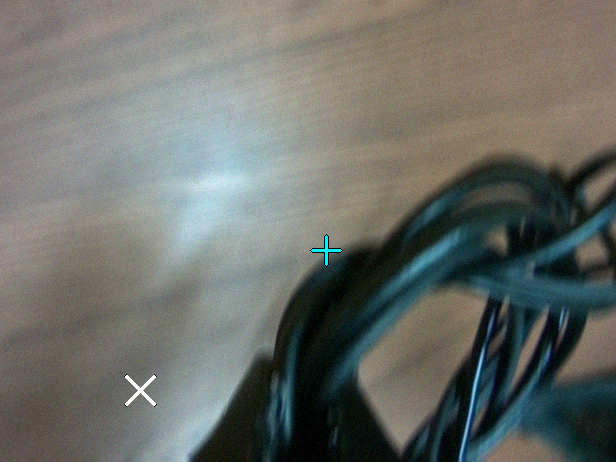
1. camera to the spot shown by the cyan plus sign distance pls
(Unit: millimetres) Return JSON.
{"result_mm": 332}
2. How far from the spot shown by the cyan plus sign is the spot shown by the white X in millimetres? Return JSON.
{"result_mm": 166}
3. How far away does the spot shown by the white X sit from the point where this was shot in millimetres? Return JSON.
{"result_mm": 284}
